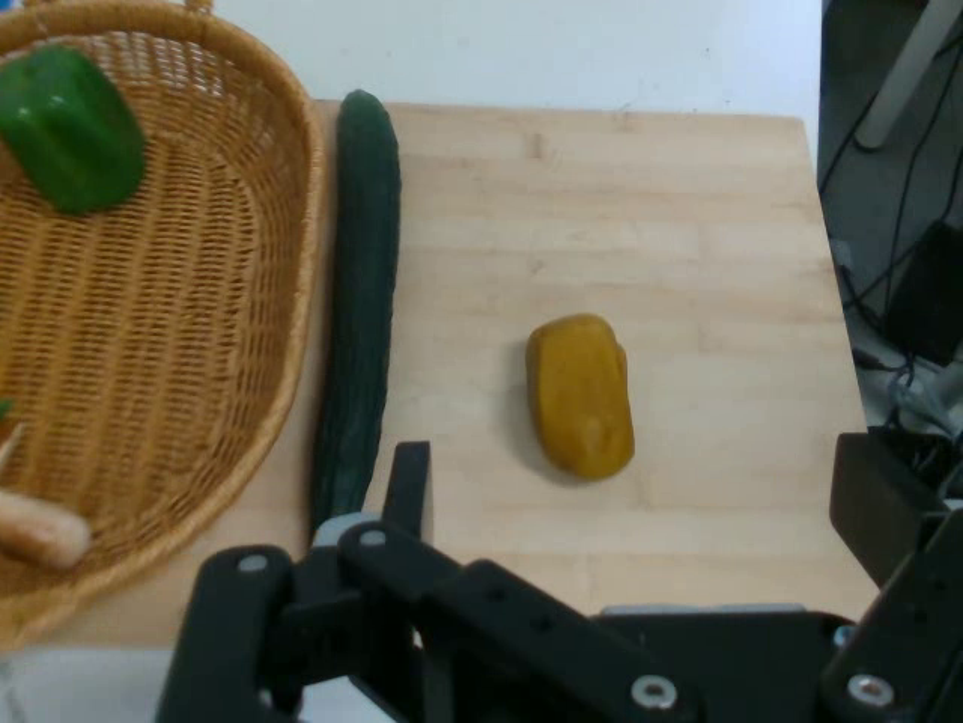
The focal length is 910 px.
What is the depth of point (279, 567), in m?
0.129
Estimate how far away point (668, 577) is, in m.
0.484
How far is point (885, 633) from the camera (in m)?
0.104
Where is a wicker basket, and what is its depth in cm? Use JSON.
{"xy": [155, 312], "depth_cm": 53.0}
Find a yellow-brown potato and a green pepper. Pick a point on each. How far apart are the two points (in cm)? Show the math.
Yellow-brown potato: at (574, 354), depth: about 48.9 cm
Green pepper: at (68, 124), depth: about 50.4 cm
Gap in the image plane: about 30.4 cm
Depth gap = 50.4 - 48.9 = 1.5 cm
Straight-line distance = sqrt(gap in the image plane^2 + depth gap^2) = sqrt(30.4^2 + 1.5^2) = 30.4 cm
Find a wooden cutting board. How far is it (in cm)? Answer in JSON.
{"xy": [673, 226], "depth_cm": 59.5}
